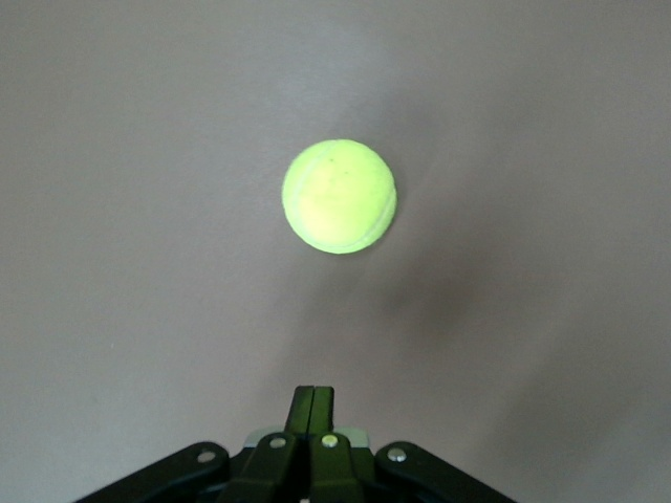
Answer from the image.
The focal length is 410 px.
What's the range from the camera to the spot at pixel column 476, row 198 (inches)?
10 in
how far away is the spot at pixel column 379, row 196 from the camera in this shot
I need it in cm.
22 cm
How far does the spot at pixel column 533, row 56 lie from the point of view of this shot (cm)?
25 cm
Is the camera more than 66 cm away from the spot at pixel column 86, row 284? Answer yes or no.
no
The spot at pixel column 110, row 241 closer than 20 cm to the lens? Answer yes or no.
no
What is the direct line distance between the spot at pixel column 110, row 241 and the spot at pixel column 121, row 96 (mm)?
94 mm
